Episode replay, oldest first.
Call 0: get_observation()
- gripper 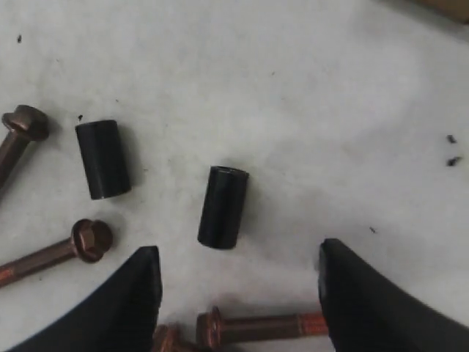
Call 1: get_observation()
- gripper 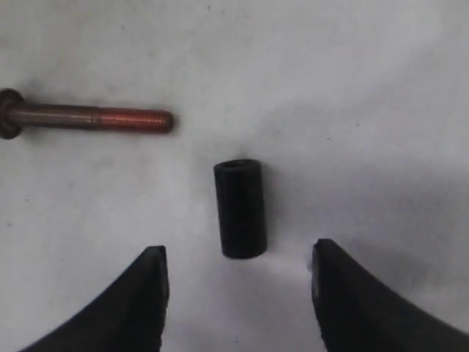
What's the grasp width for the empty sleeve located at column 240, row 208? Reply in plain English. Something like 0.7 inches.
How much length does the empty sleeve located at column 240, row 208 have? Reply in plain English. 1.4 inches end to end.
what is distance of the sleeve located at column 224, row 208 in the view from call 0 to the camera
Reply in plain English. The depth is 5.9 inches.
